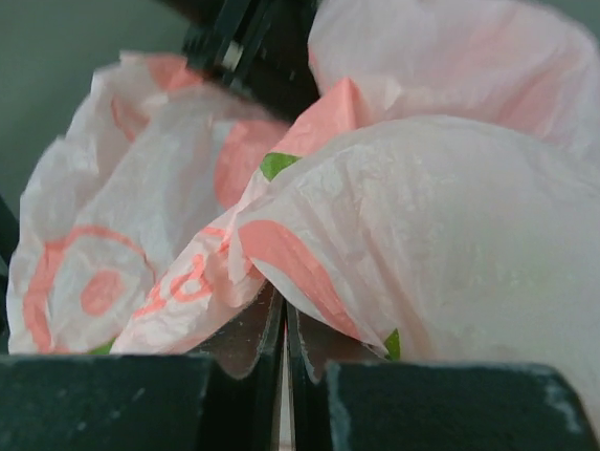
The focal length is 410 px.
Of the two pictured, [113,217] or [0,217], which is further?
[0,217]

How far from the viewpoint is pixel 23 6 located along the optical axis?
41.4 centimetres

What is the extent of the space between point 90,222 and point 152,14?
0.223m

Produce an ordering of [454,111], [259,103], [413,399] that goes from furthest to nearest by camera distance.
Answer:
[259,103], [454,111], [413,399]

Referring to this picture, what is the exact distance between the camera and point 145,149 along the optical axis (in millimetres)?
261

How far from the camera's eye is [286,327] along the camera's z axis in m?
0.102

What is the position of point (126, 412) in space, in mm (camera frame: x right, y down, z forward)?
(-13, 14, 31)

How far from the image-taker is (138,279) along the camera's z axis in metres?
0.237

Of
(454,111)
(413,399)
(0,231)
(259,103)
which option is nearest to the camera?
(413,399)

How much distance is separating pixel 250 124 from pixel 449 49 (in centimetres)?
12.1

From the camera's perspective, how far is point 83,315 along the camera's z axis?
0.236 m

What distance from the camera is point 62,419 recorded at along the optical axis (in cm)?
3.1

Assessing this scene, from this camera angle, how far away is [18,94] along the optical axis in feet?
1.240

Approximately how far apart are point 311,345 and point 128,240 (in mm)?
195

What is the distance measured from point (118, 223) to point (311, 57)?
15.1cm

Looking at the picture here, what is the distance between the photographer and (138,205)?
0.822 ft

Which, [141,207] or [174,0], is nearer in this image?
[174,0]

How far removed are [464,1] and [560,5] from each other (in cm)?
12.1

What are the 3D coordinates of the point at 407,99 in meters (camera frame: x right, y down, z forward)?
(0.051, -0.059, 0.192)

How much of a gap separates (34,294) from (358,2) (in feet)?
0.831

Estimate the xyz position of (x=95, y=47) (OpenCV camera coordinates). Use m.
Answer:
(-0.188, -0.163, 0.371)

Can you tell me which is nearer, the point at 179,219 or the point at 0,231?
the point at 179,219

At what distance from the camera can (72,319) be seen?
237 mm
